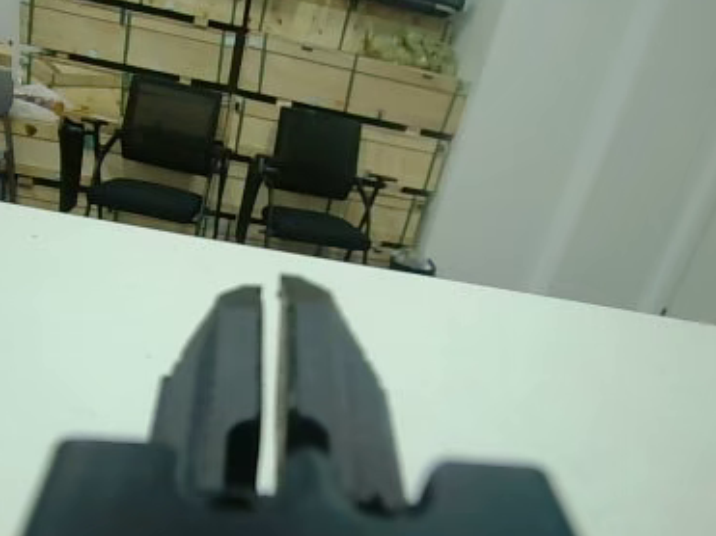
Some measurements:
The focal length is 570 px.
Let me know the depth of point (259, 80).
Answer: Somewhere near 2.44 meters.
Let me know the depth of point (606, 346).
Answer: Somewhere near 0.61 meters.
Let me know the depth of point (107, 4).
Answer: Somewhere near 2.36 meters.
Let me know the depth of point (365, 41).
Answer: Somewhere near 2.57 meters.
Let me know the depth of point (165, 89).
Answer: Somewhere near 2.29 meters.
